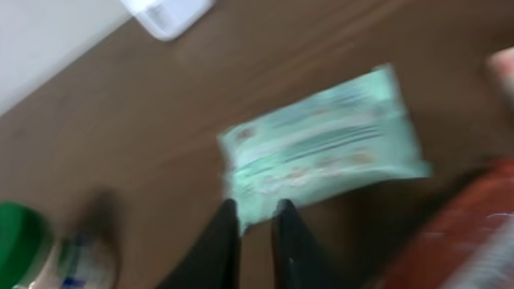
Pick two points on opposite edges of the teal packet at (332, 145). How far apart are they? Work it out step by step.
Real span ≈ 12.0 cm
Edges: (226, 185), (407, 119)
Span in pixels = √((407 − 226)² + (185 − 119)²) = 193 px
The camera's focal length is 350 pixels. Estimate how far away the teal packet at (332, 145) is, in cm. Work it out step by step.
Distance = focal length × real span ÷ span in pixels = 350 × 12.0 ÷ 193 = 21.8 cm
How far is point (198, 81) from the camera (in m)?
0.350
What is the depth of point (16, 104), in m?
0.562
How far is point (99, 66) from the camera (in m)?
0.493
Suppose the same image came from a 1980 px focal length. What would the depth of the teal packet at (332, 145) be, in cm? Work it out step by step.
Distance = focal length × real span ÷ span in pixels = 1980 × 12.0 ÷ 193 = 123.1 cm
